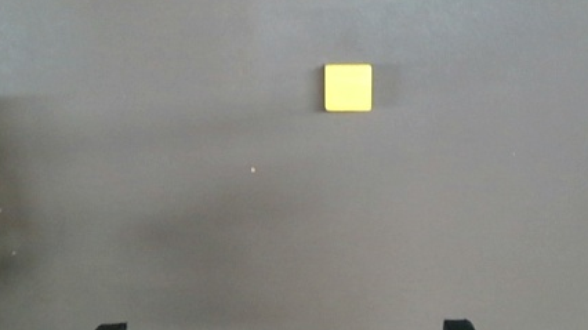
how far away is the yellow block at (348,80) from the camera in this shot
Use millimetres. Close to 574 mm.
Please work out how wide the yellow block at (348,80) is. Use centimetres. Probably around 5.0 cm.
